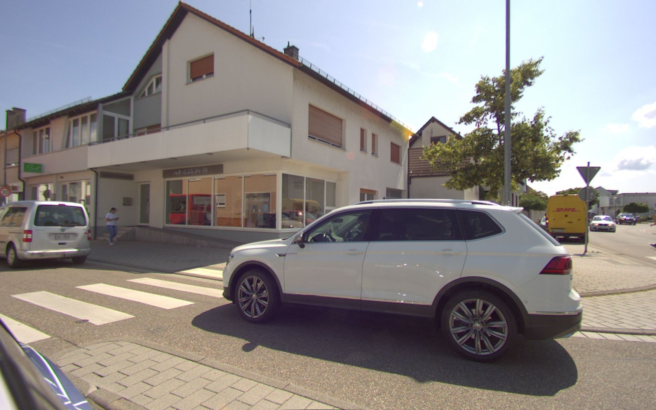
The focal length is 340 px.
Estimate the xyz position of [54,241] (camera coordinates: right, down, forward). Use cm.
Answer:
(-696, 93, 883)

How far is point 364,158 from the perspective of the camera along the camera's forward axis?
18.0 meters

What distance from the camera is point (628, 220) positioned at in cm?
4911

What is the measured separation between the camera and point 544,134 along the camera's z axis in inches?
292

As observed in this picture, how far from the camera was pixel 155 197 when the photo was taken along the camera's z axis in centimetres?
1765

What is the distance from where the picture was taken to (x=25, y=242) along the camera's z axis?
8493mm

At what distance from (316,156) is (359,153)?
4062mm

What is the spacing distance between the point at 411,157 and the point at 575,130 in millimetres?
17134

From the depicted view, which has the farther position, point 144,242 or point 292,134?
point 144,242

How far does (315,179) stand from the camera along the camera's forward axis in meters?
17.8

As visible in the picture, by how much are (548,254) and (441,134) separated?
29912 mm

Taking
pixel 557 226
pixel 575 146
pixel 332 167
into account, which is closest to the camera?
pixel 557 226

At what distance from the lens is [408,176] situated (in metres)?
23.6

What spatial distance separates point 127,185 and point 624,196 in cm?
9357

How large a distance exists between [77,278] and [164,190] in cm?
1026

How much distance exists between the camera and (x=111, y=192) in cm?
1781

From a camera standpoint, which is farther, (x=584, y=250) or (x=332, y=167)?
(x=332, y=167)

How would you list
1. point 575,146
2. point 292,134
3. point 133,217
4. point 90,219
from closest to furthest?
point 575,146 → point 90,219 → point 292,134 → point 133,217

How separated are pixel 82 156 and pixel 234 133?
11099mm

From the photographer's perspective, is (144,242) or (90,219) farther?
(144,242)

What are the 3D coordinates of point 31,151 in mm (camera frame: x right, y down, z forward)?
(-18916, -3301, 22143)

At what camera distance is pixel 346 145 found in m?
16.4

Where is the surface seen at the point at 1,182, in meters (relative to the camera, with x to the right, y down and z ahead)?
(-23.18, -1.51, 24.59)
